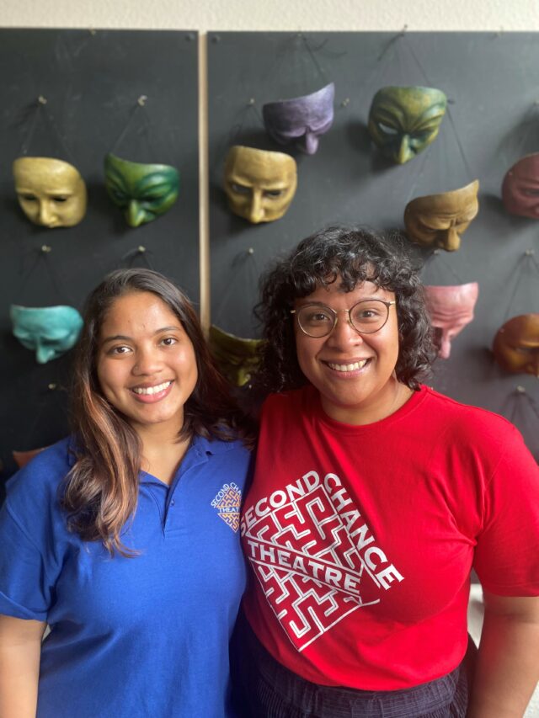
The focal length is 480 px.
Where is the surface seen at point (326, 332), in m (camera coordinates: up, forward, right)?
(0.04, 0.70, 0.08)

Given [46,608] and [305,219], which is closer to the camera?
[46,608]

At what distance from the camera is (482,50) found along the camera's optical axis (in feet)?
4.09

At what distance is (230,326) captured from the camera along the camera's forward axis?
1298mm

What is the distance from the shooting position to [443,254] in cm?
128

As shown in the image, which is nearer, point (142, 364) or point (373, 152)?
point (142, 364)

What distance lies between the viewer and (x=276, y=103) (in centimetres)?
113

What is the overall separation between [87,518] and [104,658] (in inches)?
7.9

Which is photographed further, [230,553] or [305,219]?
[305,219]

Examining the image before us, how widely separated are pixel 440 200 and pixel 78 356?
89cm

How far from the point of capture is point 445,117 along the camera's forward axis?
1.26 m

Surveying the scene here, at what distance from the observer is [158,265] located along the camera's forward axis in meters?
1.27

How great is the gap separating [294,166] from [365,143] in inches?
8.8

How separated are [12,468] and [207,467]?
0.81 meters

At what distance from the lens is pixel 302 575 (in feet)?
2.37

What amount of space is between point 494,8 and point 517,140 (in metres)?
0.34

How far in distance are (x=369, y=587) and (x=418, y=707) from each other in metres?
0.20

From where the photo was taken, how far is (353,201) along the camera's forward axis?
1271mm

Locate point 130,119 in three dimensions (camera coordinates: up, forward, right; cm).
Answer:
(62, 125, -36)

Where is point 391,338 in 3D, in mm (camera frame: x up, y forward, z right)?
(29, 695, 175)

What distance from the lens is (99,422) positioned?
0.74m
